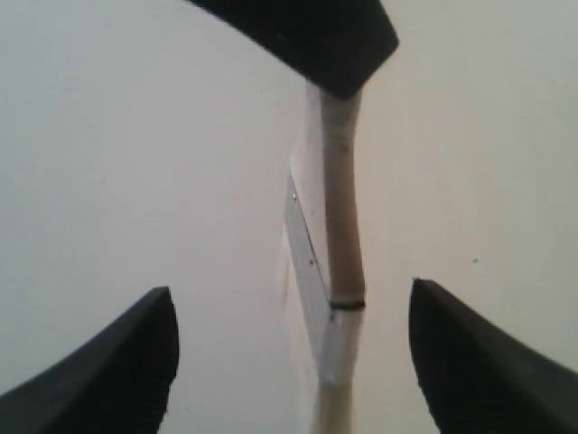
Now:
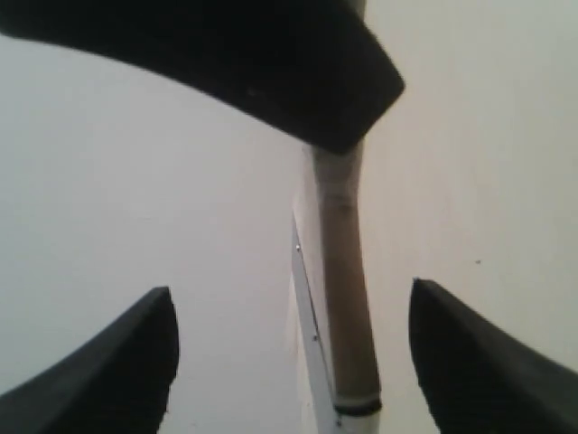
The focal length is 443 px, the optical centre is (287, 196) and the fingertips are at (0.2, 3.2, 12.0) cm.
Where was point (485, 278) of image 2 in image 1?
[483, 278]
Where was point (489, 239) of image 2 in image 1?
[487, 239]
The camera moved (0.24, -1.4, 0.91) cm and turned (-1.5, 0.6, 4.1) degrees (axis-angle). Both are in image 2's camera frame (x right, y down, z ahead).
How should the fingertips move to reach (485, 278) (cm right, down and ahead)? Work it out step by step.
Match in image 1: (483, 278)
Lens distortion: small
Without the rotation = (483, 278) rotated by (1.5, -0.6, -4.1) degrees = (482, 252)
Parallax in y = 252 − 278 = -26 px
Pixels from centre = 252 − 196 = 56 px
Depth = (focal length × move down − pixels from centre × move ahead) / parallax = (443 × (-1.4) − 56 × 0.91) / (-26) = (-620.2 − 50.96) / (-26) = -671.16 / (-26) = 25.8 cm
Right of the camera ≈ 11.4 cm
Down from the camera ≈ 4.7 cm
Offset = (right, down, depth) − fingertips = (11.4, 4.7, 25.8) − (0.2, 3.2, 12.0) = (11.2, 1.5, 13.8) cm
Is that point where the fingertips would close? no
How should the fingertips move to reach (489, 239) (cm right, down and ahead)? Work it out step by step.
Match in image 1: (487, 239)
Lens distortion: small
Without the rotation = (487, 239) rotated by (1.5, -0.6, -4.1) degrees = (483, 213)
Parallax in y = 213 − 239 = -26 px
Pixels from centre = 213 − 196 = 17 px
Depth = (focal length × move down − pixels from centre × move ahead) / parallax = (443 × (-1.4) − 17 × 0.91) / (-26) = (-620.2 − 15.47) / (-26) = -635.67 / (-26) = 24.4 cm
Right of the camera ≈ 11.0 cm
Down from the camera ≈ 2.3 cm
Offset = (right, down, depth) − fingertips = (11.0, 2.3, 24.4) − (0.2, 3.2, 12.0) = (10.8, -0.9, 12.4) cm
Is that point where the fingertips would close? no
